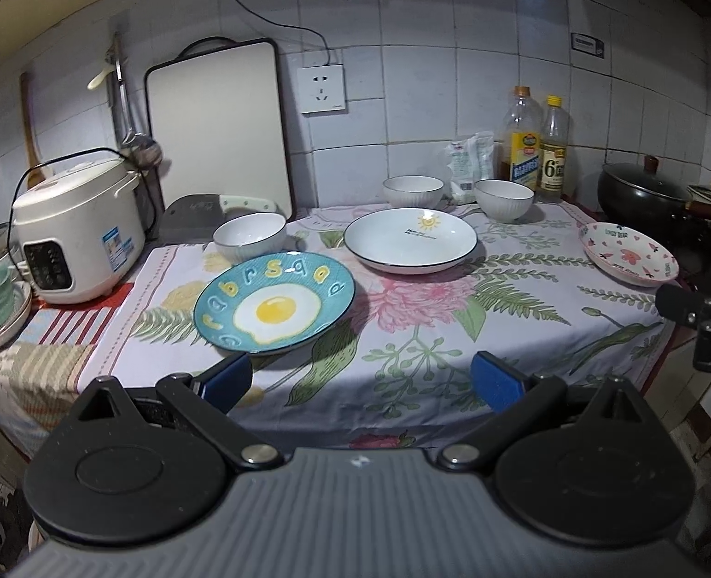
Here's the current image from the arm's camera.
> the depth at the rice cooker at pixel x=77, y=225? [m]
0.393 m
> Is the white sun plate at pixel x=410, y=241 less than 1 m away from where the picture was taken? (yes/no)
yes
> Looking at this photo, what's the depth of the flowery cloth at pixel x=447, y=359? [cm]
34.1 cm
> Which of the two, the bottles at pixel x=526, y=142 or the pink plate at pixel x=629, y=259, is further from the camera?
the bottles
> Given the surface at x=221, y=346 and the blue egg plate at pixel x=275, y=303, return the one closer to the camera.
the surface at x=221, y=346
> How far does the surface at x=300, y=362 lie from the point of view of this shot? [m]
0.349 m
